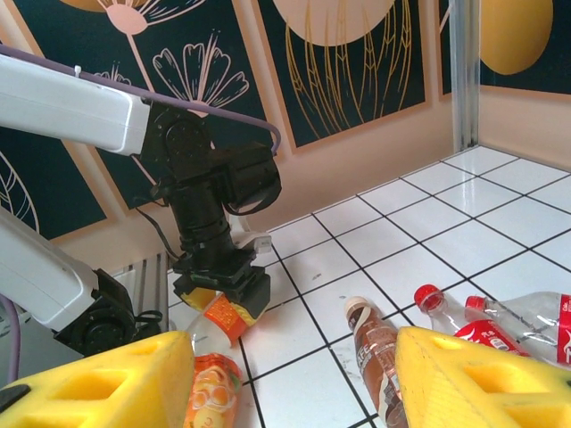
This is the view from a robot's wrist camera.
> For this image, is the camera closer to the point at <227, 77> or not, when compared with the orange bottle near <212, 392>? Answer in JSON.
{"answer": false}
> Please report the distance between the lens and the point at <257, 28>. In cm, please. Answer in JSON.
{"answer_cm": 61.0}
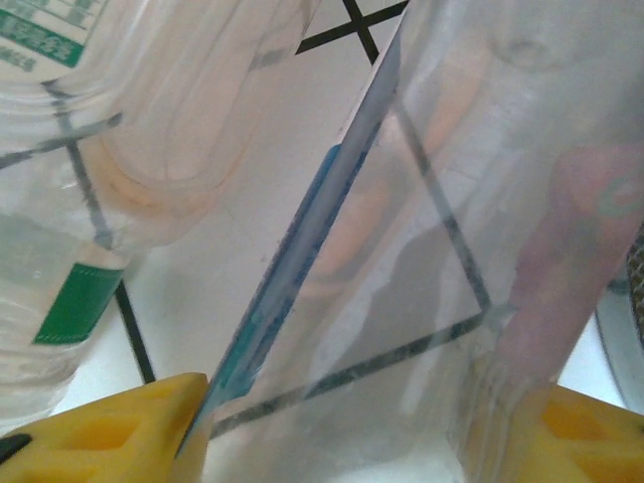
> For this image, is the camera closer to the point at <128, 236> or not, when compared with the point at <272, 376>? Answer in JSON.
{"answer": true}
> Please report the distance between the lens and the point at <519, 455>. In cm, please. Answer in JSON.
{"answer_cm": 6.3}
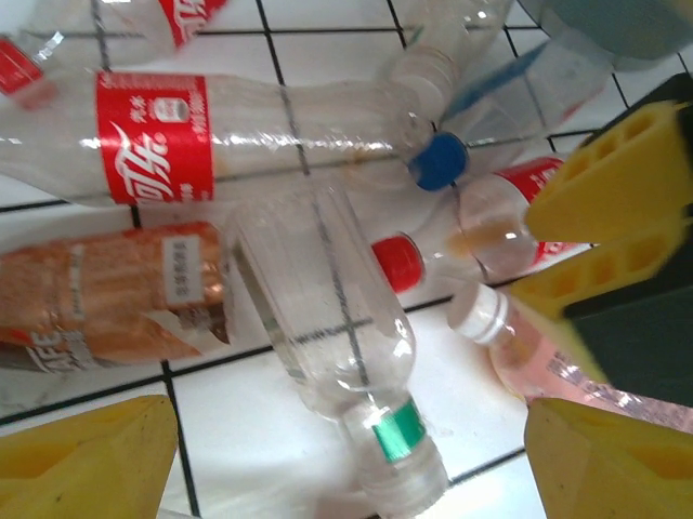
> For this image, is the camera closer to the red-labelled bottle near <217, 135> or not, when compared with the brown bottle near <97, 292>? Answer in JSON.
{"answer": false}
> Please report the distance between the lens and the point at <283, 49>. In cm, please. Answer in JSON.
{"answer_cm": 28.1}
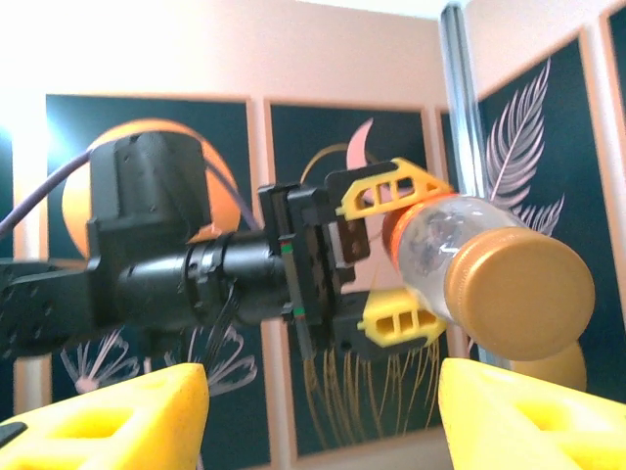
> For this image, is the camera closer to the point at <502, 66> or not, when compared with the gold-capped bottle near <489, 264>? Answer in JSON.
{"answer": false}
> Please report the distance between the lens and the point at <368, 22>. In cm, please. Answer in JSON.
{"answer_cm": 77.0}
